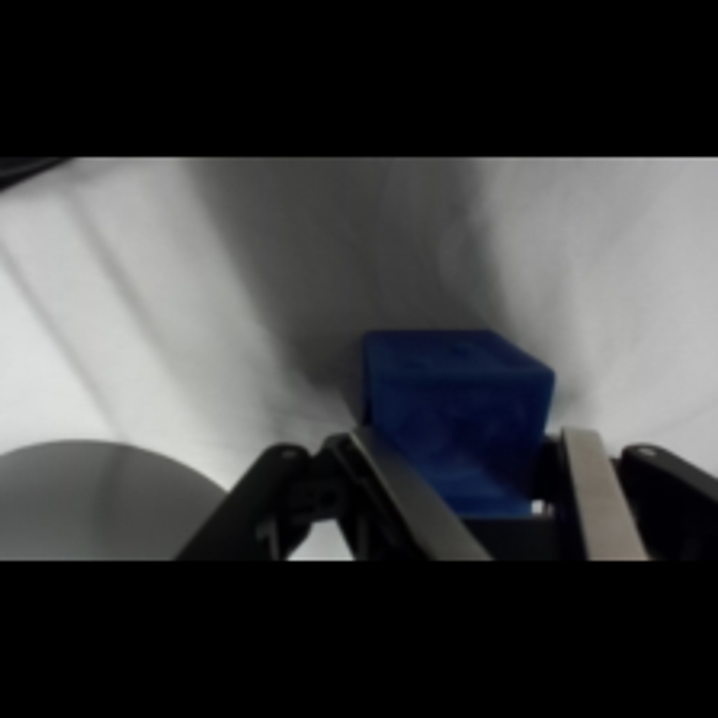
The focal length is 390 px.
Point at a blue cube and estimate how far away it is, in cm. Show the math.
Location: (466, 408)
Edges: (373, 423), (543, 423)
Span in pixels = 543 - 373 = 170 px
Physical span ≈ 5.1 cm
Depth = focal length × physical span / span in pixels = 390 × 5.1 / 170 = 11.7 cm
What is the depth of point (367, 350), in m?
0.137
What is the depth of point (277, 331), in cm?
16.1
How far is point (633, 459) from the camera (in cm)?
10.6
